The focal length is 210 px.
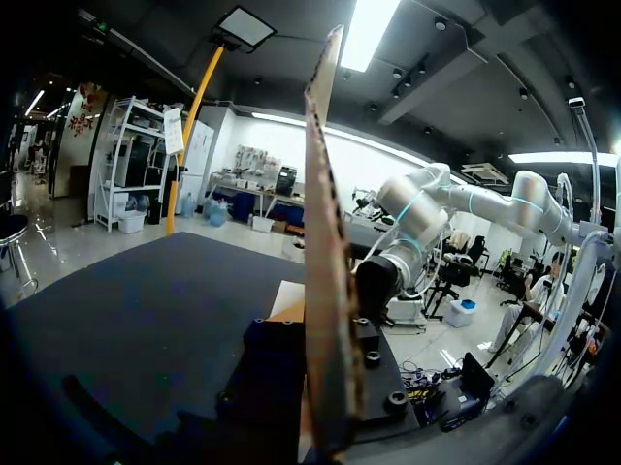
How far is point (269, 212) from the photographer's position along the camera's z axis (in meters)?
4.365

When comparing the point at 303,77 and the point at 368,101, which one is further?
the point at 368,101

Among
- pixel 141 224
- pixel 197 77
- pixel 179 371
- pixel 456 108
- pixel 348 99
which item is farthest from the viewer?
pixel 348 99

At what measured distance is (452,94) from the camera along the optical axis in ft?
7.421

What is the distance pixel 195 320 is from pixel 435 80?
10.442 feet

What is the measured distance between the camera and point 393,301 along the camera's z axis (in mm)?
1594

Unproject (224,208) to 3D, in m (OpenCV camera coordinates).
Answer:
(-1.623, -0.340, 3.556)

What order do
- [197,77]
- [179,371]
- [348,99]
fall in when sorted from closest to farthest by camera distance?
[179,371], [197,77], [348,99]

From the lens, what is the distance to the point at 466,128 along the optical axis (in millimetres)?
3057

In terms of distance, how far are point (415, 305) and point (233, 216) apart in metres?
3.936

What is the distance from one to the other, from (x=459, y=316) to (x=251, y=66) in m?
5.434

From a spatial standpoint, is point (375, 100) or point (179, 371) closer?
point (179, 371)

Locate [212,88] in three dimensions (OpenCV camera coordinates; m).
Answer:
(-2.217, -3.074, 3.376)

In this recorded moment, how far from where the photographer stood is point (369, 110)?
4087 mm

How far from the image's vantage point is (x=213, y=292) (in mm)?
388

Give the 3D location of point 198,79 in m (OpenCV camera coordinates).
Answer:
(-2.384, -3.094, 2.970)

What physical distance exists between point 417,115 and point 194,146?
4717 millimetres

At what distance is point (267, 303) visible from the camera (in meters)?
0.411

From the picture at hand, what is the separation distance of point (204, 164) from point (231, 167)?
2.727ft

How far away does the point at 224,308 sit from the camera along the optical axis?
34.8 cm

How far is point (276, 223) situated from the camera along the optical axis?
421.7cm

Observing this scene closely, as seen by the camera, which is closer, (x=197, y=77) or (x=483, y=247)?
(x=483, y=247)

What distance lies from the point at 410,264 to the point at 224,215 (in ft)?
12.198
